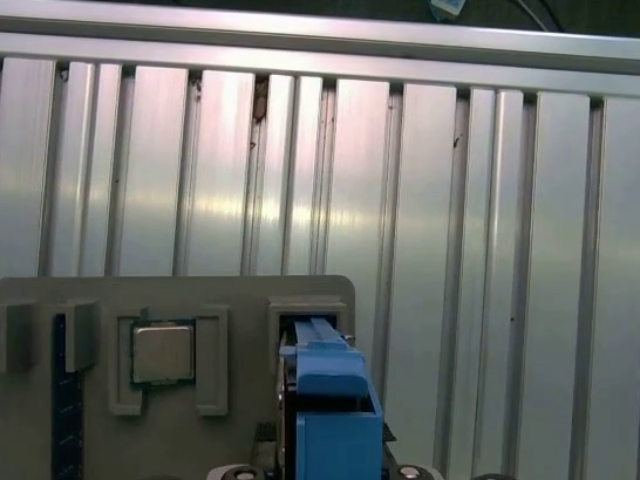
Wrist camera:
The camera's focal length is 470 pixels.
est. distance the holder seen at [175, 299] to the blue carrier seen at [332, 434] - 164 millimeters
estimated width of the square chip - 33 millimeters
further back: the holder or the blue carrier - The holder
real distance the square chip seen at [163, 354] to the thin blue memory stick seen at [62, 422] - 63 millimeters
